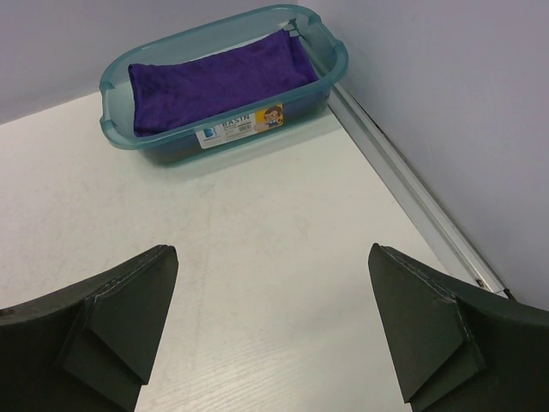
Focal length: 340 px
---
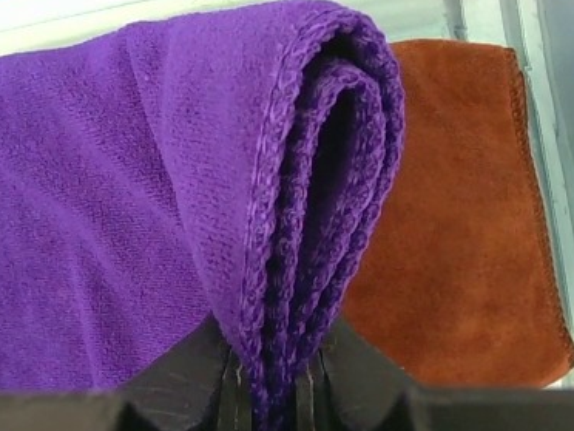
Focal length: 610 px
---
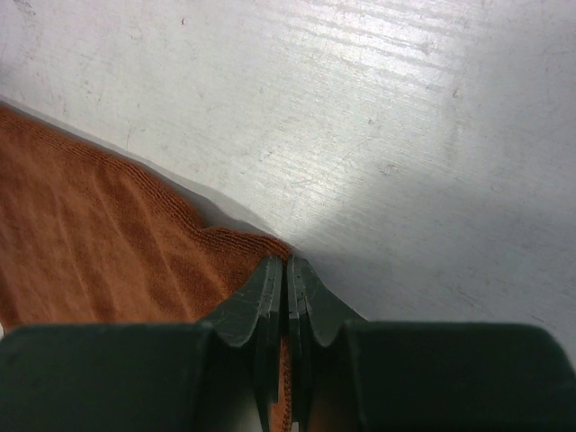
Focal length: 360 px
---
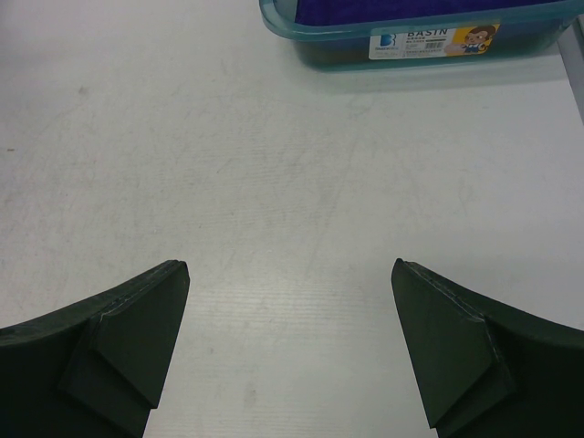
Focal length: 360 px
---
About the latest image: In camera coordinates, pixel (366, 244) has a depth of 35.4 centimetres.
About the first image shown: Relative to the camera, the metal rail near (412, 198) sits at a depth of 43.9 centimetres.
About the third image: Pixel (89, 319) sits 23.6 centimetres from the camera.
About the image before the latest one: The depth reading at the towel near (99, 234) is 20.5 centimetres.
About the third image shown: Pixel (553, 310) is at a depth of 11.2 centimetres.
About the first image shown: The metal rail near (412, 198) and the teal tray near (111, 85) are 48.1 centimetres apart.
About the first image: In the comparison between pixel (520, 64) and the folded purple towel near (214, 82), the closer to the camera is pixel (520, 64).
